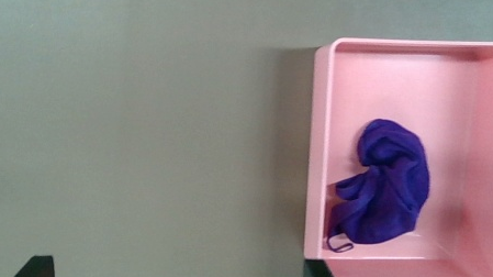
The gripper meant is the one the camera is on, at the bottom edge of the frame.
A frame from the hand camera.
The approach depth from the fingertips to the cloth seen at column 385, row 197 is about 14.5 inches.
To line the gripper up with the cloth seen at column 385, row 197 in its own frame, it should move 9.3 inches right and 3.6 inches down.
